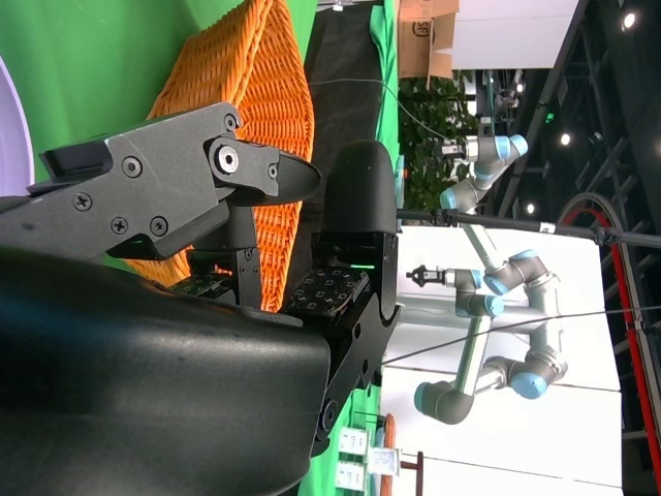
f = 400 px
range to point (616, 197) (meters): 4.344
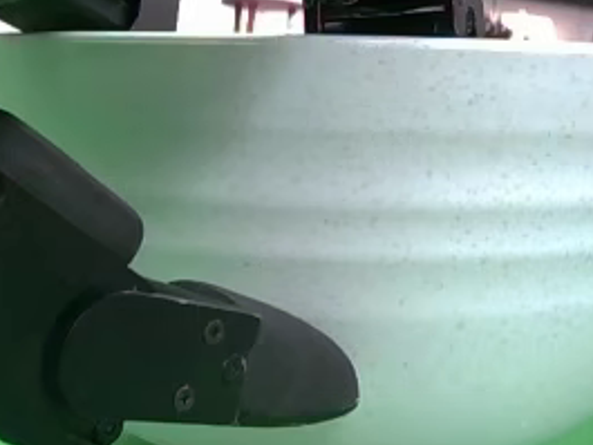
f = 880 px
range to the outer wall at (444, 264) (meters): 0.115
